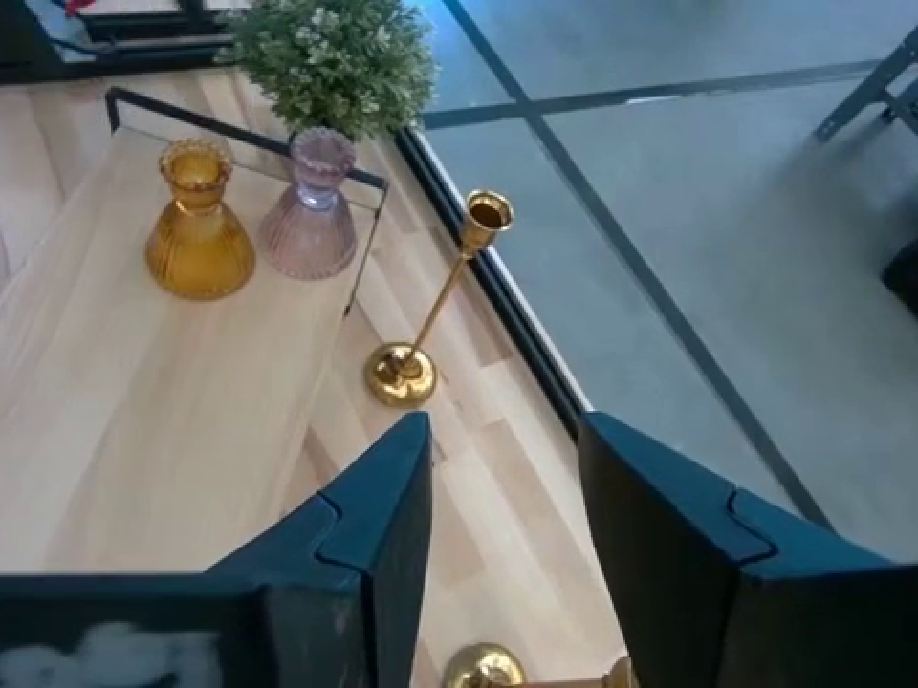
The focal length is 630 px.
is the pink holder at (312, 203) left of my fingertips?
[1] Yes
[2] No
1
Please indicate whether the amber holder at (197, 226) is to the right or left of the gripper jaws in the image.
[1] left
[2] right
1
